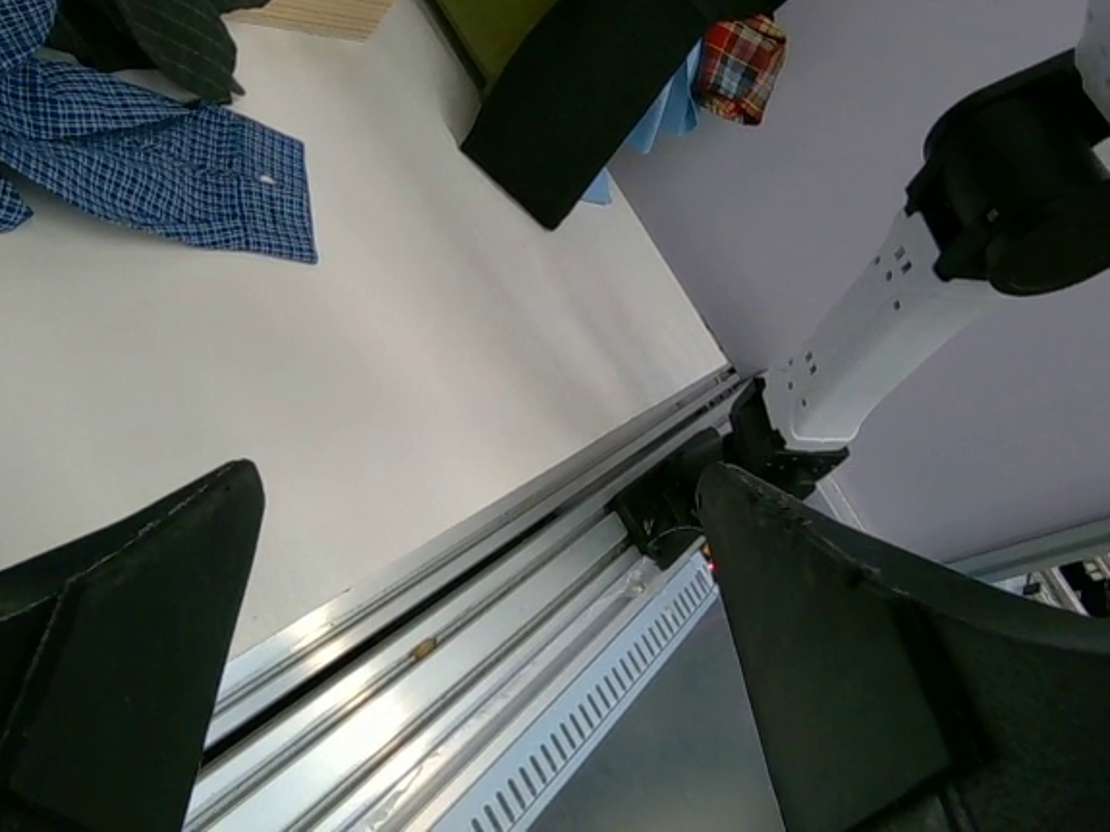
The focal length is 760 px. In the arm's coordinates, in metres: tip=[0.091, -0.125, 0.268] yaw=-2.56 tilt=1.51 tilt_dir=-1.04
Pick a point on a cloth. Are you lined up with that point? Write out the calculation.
Cloth: at (203, 176)
Going straight down, the gripper lands at: (100, 700)
Error right in the image ≈ -0.030 m (measured parallel to the ground, though from here the point appears right of the landing spot)
Error up in the image ≈ 0.311 m
Image right, in the arm's axes = (cos(yaw), sin(yaw)) = (cos(-2.56), sin(-2.56)) = (-0.836, -0.549)
Image up, in the arm's axes = (-sin(yaw), cos(yaw)) = (0.549, -0.836)
Move = error right × image right + error up × image up = -0.030 × (-0.836, -0.549) + 0.311 × (0.549, -0.836) = (0.196, -0.244) m
Goal = tip + move = (0.091, -0.125) + (0.196, -0.244) = (0.287, -0.369) m
Distance to move = √(0.196² + (-0.244)²) = 0.313 m
Lined up (within 0.02 m)? 0.313 ≥ 0.02, so no
